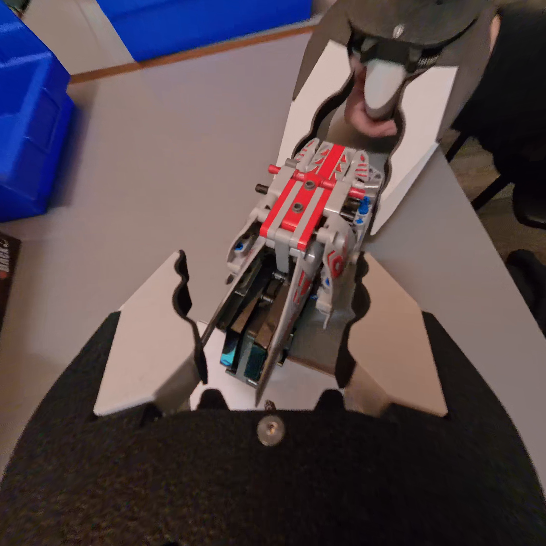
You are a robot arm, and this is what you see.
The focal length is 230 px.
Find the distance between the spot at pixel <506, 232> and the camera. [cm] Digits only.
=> 95.9
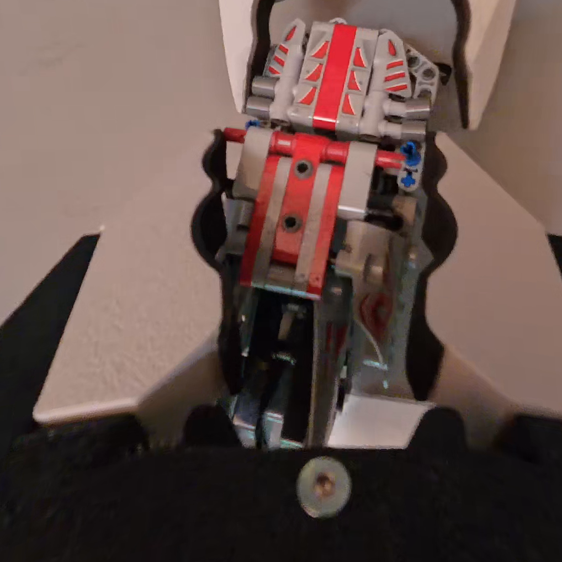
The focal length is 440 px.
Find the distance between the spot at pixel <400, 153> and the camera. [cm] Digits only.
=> 13.9
